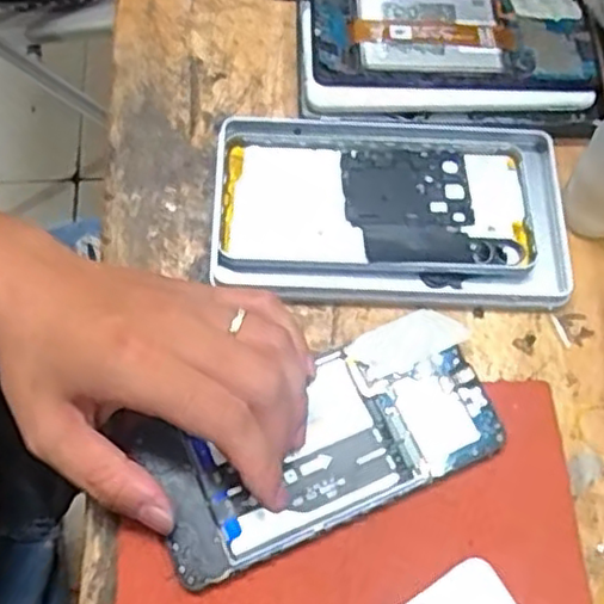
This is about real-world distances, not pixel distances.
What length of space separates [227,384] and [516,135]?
227 millimetres

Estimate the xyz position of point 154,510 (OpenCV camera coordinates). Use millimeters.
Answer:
(-61, 86, 332)

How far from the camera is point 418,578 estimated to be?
35.2 cm

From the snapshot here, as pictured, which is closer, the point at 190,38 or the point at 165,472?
the point at 165,472

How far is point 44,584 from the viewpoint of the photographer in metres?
0.52

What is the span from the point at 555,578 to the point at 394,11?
30.6 centimetres

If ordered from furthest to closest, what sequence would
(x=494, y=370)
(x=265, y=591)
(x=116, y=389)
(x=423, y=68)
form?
(x=423, y=68), (x=494, y=370), (x=265, y=591), (x=116, y=389)

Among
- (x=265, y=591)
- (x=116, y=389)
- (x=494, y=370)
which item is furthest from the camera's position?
(x=494, y=370)

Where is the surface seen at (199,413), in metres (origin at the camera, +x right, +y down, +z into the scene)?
(-0.040, 0.044, 0.312)

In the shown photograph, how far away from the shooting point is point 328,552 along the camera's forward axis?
35.5 centimetres

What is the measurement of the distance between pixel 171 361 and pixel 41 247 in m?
0.10

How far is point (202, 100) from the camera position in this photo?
440 mm

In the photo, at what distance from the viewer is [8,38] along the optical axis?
2.543 ft

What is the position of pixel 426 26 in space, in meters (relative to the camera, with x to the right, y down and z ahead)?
(0.071, -0.156, 0.442)

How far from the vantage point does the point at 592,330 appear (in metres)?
0.41

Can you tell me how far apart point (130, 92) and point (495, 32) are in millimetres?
211

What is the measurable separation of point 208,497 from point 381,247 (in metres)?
0.15

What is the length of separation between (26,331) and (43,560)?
253 millimetres

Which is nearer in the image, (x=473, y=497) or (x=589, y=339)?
(x=473, y=497)

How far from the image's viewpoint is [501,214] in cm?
41.9

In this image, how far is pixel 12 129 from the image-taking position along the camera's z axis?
1230 mm

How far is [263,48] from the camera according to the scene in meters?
0.46
